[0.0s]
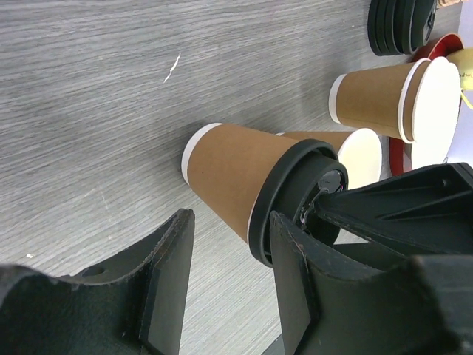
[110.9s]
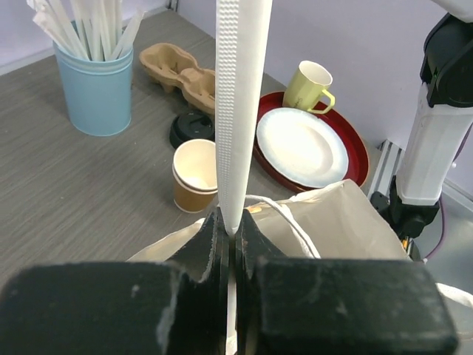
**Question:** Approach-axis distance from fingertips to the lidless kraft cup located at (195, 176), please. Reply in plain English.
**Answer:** The forward distance from the fingertips along the gripper's pointing direction to the lidless kraft cup located at (195, 176) is 0.186 m.

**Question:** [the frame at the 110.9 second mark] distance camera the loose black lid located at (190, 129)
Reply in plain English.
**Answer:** The loose black lid located at (190, 129) lies at roughly 0.536 m from the camera.

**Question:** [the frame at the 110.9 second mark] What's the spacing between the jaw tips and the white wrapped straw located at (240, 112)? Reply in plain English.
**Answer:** The distance separating the white wrapped straw located at (240, 112) from the fingertips is 0.075 m.

